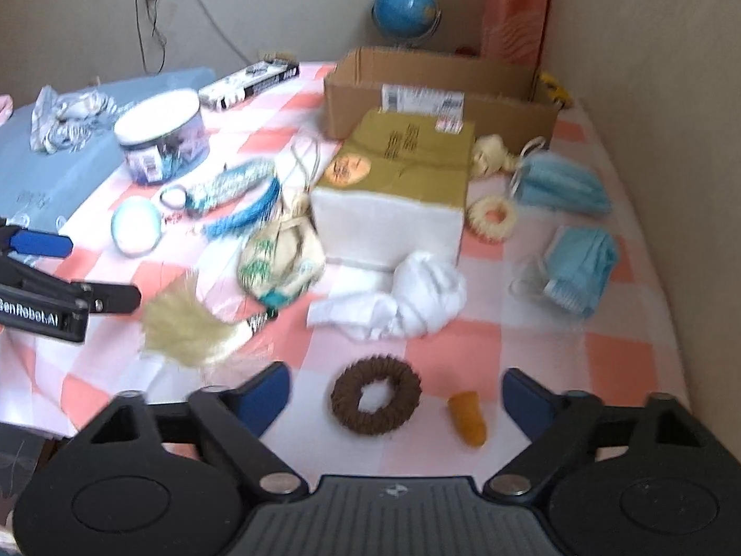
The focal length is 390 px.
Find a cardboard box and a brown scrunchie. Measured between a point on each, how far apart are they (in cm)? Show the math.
Cardboard box: pixel (388, 198), depth ≈ 23.1 cm
Brown scrunchie: pixel (376, 369), depth ≈ 20.9 cm
Offset across the image ≈ 9.7 cm
Depth offset = 23.1 − 20.9 = 2.2 cm
Distance = √(offset across the image² + depth offset²) = √(9.7² + 2.2²) = 9.9 cm
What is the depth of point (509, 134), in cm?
35.5
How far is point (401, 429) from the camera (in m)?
0.196
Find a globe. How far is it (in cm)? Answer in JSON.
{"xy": [405, 11], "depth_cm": 98.1}
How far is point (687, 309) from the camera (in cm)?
23.5
